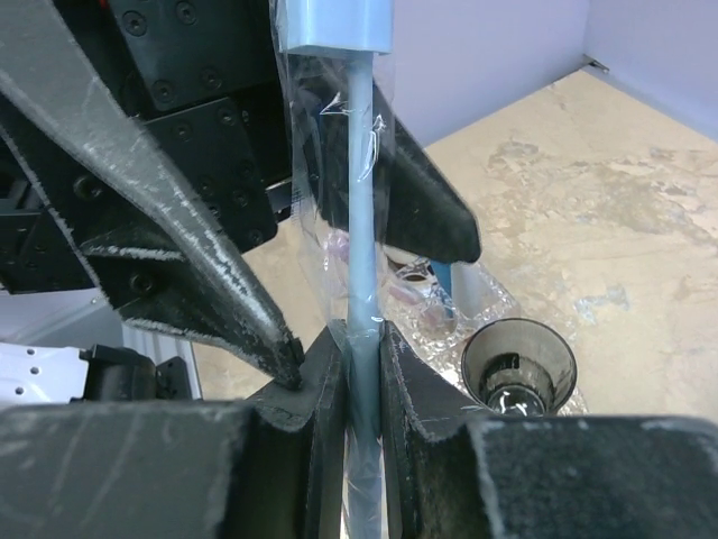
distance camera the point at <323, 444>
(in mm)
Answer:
70
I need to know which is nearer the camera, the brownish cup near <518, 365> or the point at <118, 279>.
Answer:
point at <118, 279>
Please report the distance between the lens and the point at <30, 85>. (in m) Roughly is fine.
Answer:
0.09
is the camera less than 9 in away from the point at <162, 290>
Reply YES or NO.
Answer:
YES
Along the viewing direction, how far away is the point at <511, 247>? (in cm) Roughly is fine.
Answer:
53
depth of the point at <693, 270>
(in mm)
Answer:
454
